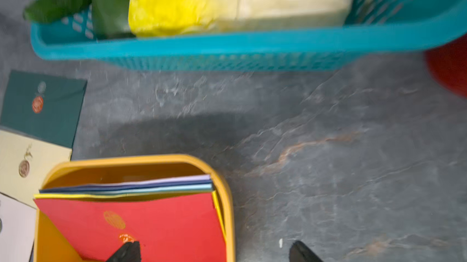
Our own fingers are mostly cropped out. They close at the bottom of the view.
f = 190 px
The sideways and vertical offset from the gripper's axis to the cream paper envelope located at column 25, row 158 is 36 centimeters to the left and 9 centimeters down.
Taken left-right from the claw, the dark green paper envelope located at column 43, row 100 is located 32 centimeters to the left.
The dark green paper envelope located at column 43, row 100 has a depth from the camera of 34 centimeters.
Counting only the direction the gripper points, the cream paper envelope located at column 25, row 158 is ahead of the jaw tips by 23 centimeters.
